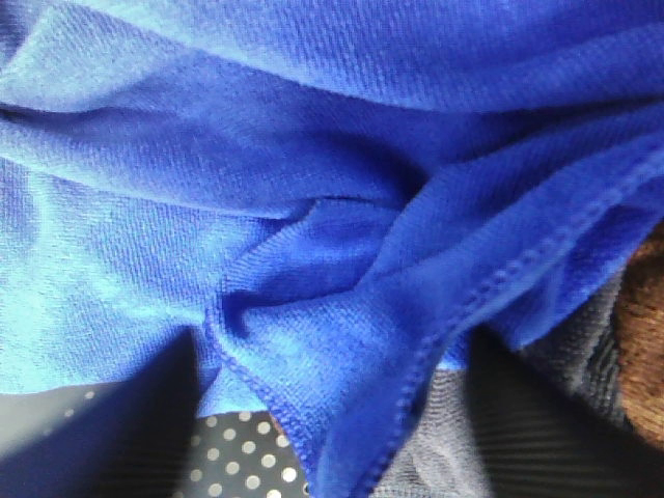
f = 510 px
How much is the distance from the surface at 357,352 to the surface at 137,280?
about 7.5 centimeters

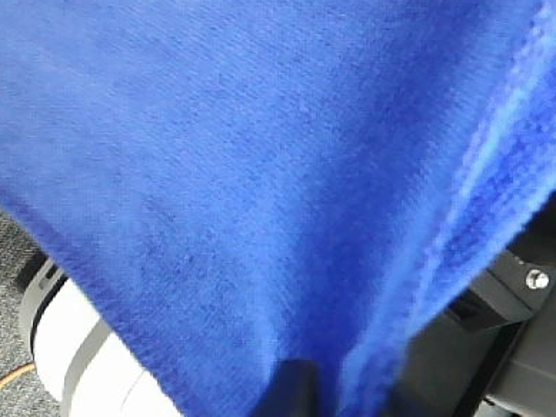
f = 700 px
How much is the distance from the surface at 252,176 to the surface at 236,140?
about 1.0 centimeters

